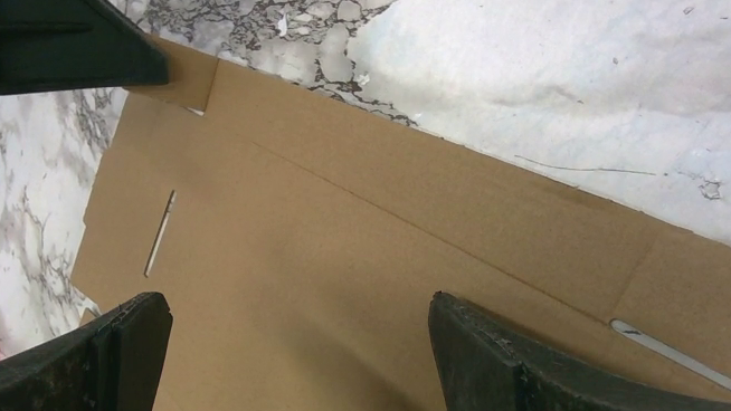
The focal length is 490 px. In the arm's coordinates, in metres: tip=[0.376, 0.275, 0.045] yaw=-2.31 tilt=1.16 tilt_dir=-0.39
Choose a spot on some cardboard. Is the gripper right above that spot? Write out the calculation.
Cardboard: at (342, 216)
Where the gripper would land: (354, 306)
Offset right in the picture ~ -0.004 m
Offset up in the picture ~ 0.033 m
Picture right, in the arm's axes = (cos(yaw), sin(yaw)) = (cos(-2.31), sin(-2.31)) = (-0.674, -0.739)
Picture up, in the arm's axes = (-sin(yaw), cos(yaw)) = (0.739, -0.674)
Move = offset right * picture right + offset up * picture up = -0.004 * (-0.674, -0.739) + 0.033 * (0.739, -0.674) = (0.027, -0.019) m
New position = tip + move = (0.376, 0.275) + (0.027, -0.019) = (0.403, 0.256) m
Distance to move = sqrt(0.027**2 + (-0.019)**2) = 0.033 m
Lined up (within 0.02 m)? 0.033 >= 0.02, so no
